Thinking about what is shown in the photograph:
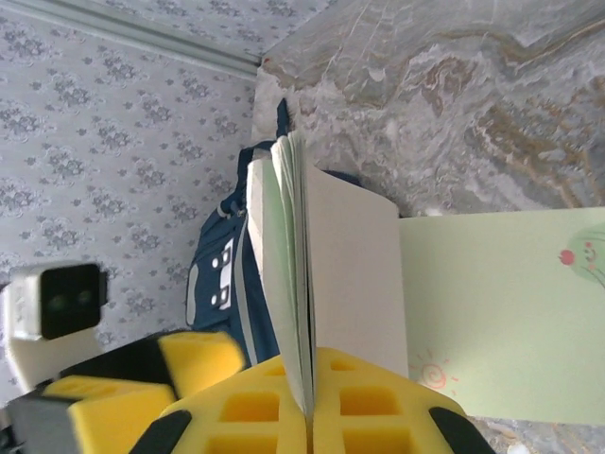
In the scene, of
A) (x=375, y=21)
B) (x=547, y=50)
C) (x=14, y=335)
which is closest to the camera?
(x=14, y=335)

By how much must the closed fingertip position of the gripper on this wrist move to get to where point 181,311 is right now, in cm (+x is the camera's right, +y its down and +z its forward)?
(-23.8, 12.8, 61.5)

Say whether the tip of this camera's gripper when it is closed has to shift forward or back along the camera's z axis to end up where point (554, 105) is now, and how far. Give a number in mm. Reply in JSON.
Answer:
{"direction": "forward", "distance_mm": 148}

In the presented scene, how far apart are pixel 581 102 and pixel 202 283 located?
542 mm

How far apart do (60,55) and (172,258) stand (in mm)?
375

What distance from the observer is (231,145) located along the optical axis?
732 mm

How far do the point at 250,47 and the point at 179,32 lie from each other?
0.124m

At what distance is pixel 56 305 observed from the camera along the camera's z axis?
0.191 m

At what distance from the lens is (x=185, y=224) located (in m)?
0.698

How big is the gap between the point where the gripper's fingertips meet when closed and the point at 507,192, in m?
0.234

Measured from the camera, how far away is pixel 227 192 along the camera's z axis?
0.735 meters

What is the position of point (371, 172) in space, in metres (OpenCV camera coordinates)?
(0.071, -0.058, 0.394)

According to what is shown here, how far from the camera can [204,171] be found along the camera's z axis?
2.327 ft

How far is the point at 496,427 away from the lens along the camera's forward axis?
26.1 centimetres

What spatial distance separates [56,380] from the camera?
18.5cm

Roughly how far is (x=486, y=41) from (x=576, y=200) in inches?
5.71

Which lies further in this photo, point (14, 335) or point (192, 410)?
point (14, 335)

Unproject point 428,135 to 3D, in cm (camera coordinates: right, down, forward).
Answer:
(11.1, -8.2, 33.0)

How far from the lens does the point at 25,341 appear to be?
184 millimetres

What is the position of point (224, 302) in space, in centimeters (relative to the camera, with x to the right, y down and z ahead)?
(-11.6, 10.9, 53.3)

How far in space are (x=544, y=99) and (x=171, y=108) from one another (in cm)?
59.7

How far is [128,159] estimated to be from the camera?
63.8 cm

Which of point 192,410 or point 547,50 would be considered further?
point 547,50

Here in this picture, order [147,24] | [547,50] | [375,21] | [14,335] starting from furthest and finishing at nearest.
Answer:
[147,24] → [375,21] → [547,50] → [14,335]

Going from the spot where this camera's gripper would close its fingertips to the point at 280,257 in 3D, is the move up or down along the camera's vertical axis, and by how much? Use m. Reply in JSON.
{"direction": "up", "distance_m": 0.029}

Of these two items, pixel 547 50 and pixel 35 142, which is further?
pixel 35 142
